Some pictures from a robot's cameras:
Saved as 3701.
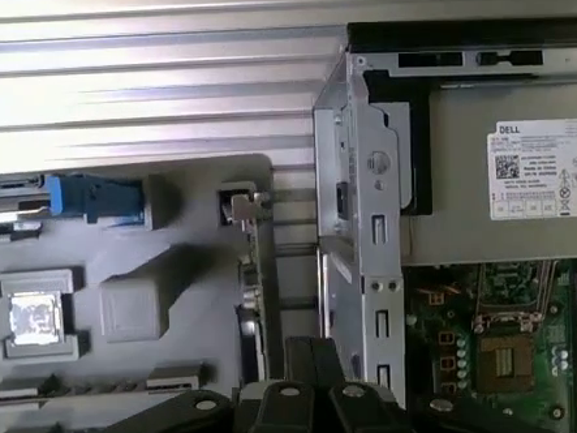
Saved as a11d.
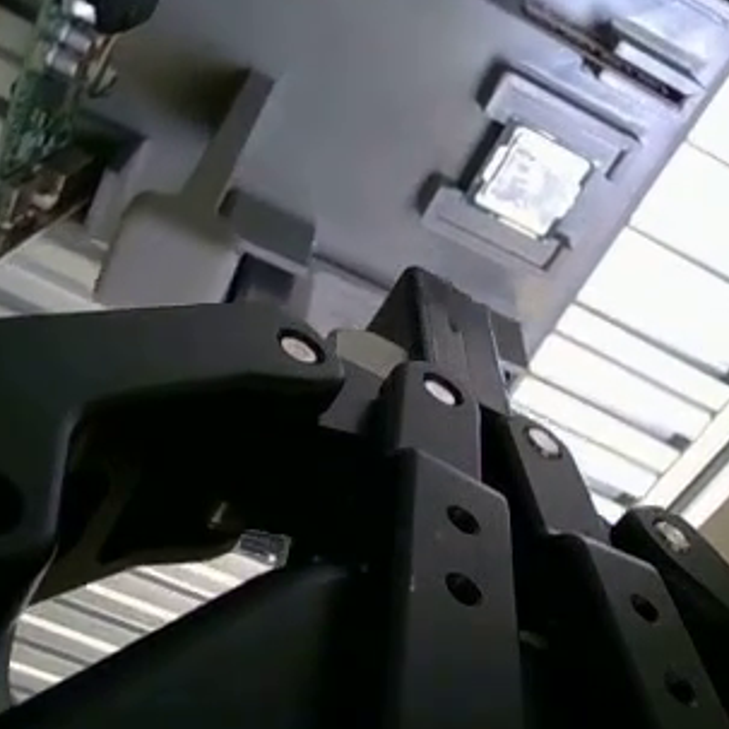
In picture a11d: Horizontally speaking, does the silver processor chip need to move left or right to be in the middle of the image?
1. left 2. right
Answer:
1
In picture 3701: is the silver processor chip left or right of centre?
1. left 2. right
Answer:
1
